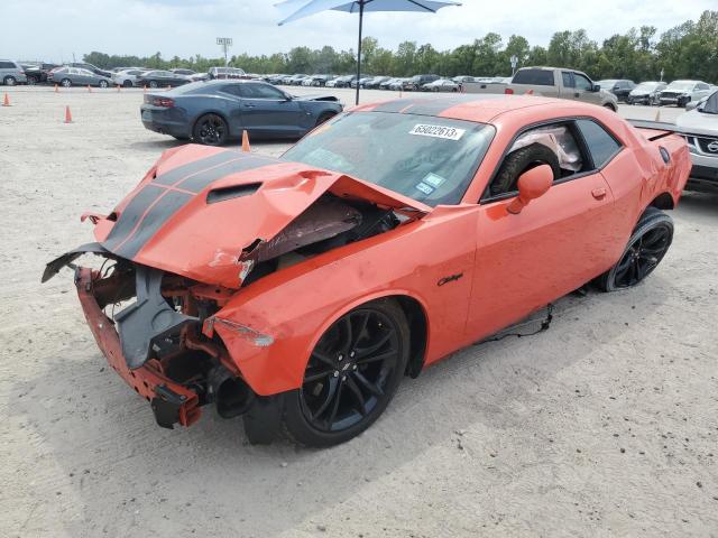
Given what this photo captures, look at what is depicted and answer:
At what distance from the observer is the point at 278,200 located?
2486mm

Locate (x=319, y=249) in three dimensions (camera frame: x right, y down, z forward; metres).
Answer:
(-0.20, -0.10, 2.75)

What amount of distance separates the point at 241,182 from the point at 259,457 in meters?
1.30

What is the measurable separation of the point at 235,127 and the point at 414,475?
32.7 feet

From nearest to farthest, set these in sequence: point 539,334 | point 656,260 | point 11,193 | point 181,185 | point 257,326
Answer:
point 257,326 → point 181,185 → point 539,334 → point 656,260 → point 11,193

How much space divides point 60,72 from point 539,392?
1588 inches

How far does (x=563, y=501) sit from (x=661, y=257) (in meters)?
3.20

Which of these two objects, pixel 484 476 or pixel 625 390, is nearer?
pixel 484 476

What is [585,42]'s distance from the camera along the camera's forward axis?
6656 cm

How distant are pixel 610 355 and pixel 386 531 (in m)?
2.14

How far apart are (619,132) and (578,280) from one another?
1203 millimetres

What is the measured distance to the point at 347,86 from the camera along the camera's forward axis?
6088 centimetres

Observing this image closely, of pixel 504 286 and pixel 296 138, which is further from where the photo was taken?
pixel 296 138

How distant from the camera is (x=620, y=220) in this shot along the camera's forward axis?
398 centimetres

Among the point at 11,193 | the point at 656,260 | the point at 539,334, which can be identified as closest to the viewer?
the point at 539,334

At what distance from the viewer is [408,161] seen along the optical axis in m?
3.29

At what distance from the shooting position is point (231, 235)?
239 centimetres

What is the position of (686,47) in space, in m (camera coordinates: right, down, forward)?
(29.80, -20.19, 51.19)

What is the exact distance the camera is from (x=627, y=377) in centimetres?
342

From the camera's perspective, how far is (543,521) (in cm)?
233

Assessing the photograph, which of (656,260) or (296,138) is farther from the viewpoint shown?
(296,138)

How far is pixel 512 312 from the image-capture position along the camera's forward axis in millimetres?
3363

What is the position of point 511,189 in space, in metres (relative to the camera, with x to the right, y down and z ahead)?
(0.87, -0.45, 3.23)
